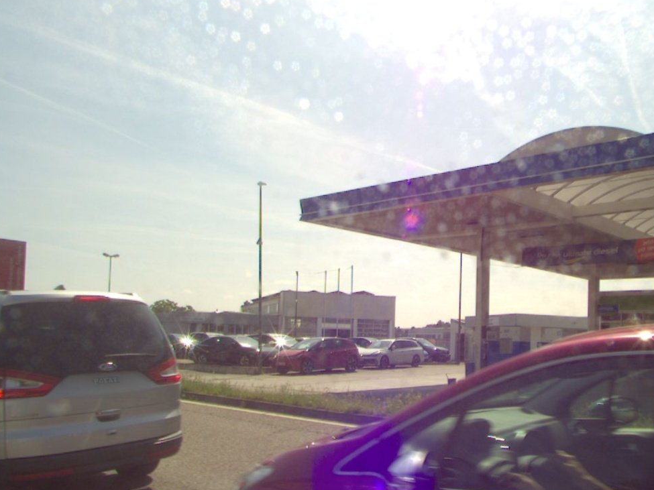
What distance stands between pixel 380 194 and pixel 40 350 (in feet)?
47.7

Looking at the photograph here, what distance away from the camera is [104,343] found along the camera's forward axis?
263 inches

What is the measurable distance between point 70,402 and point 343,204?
1538 centimetres

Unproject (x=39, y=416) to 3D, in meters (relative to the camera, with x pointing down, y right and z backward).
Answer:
(1.20, -2.07, -4.91)

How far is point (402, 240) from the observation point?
2456 cm

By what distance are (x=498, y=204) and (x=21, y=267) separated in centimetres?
1704

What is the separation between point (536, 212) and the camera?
1881 cm

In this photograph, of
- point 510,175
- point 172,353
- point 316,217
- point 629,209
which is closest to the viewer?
point 172,353

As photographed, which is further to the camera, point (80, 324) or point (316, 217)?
point (316, 217)

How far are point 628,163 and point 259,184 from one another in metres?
19.3

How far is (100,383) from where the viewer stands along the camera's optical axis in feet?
17.4

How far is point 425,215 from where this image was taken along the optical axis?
65.1ft

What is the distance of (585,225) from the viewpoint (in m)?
20.0

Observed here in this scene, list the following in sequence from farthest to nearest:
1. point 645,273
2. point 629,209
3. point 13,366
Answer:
1. point 645,273
2. point 629,209
3. point 13,366

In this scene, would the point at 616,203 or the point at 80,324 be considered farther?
the point at 616,203

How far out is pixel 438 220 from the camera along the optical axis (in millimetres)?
20514

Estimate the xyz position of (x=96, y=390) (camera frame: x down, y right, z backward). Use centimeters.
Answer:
(109, -176, -519)

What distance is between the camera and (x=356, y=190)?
19.6 metres

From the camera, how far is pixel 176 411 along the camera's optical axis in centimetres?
574

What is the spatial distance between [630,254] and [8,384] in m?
17.7

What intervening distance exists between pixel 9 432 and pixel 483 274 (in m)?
18.2

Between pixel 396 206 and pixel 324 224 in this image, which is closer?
pixel 396 206

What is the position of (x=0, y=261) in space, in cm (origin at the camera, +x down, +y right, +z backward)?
(61, -1130, -2421)
